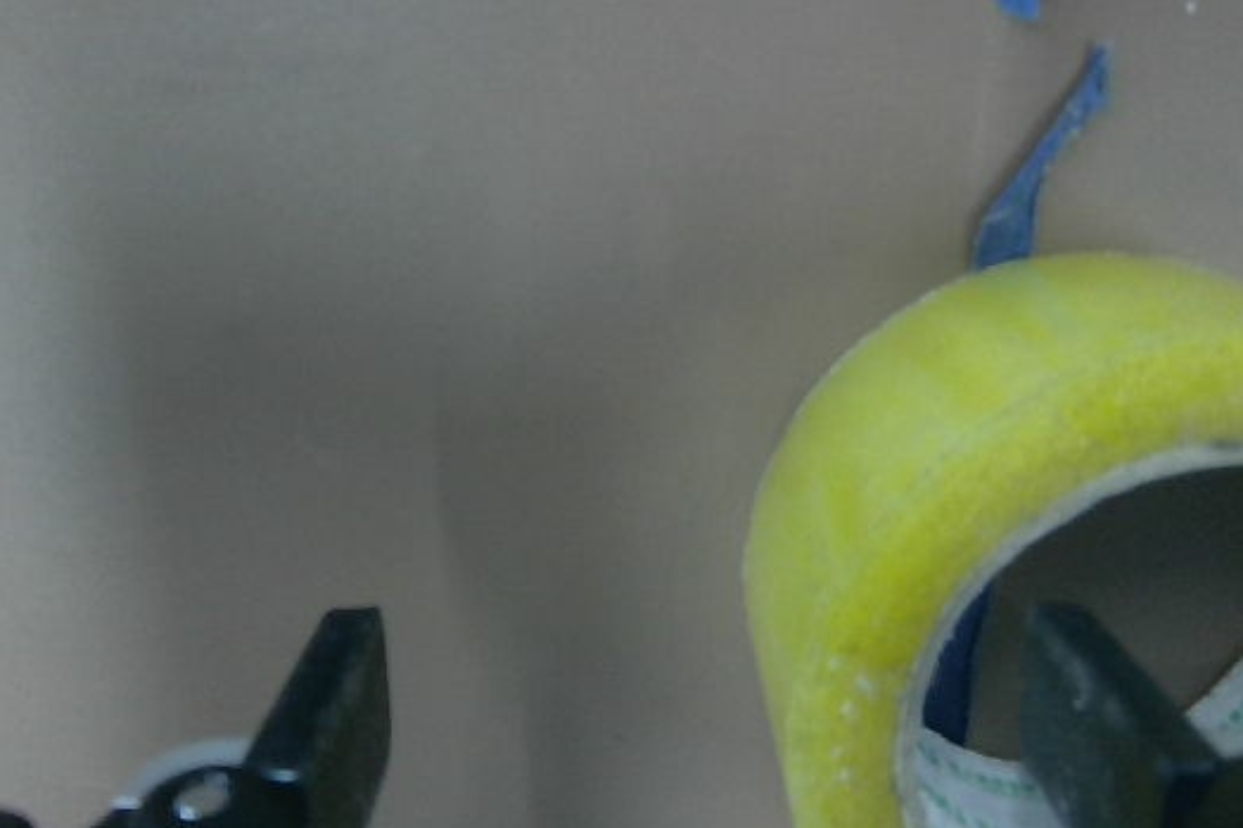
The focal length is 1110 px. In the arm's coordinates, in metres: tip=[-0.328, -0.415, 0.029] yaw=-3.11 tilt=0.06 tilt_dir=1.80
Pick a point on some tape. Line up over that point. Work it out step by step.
Tape: at (1047, 387)
Where the gripper would land: (689, 543)
Gap right in the image ≈ 0.041 m
Gap up in the image ≈ 0.041 m
Image right, in the arm's axes = (cos(yaw), sin(yaw)) = (cos(-3.11), sin(-3.11)) = (-1.000, -0.032)
Image up, in the arm's axes = (-sin(yaw), cos(yaw)) = (0.032, -1.000)
Move = gap right × image right + gap up × image up = 0.041 × (-1.000, -0.032) + 0.041 × (0.032, -1.000) = (-0.040, -0.042) m
Goal = tip + move = (-0.328, -0.415) + (-0.040, -0.042) = (-0.368, -0.457) m
Distance to move = √((-0.040)² + (-0.042)²) = 0.058 m
Lined up to begin with (within 0.02 m)? 0.058 ≥ 0.02, so no
